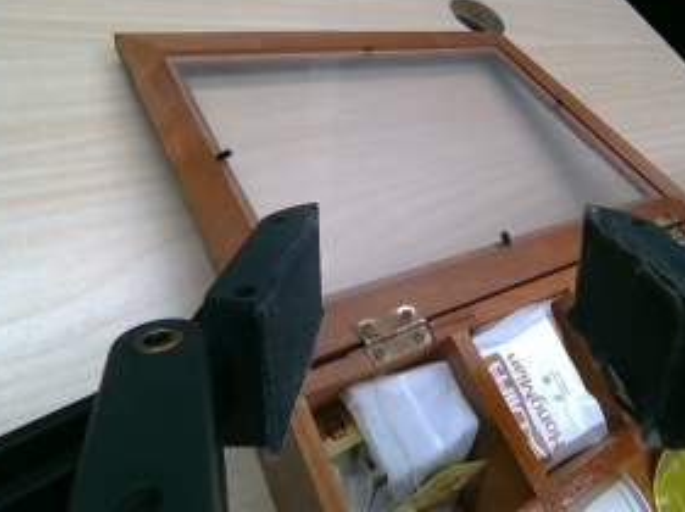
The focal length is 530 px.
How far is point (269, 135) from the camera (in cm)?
27.0
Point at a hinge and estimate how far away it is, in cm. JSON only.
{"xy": [393, 332], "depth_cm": 17.5}
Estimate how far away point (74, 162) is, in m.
0.22
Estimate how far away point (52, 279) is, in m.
0.19
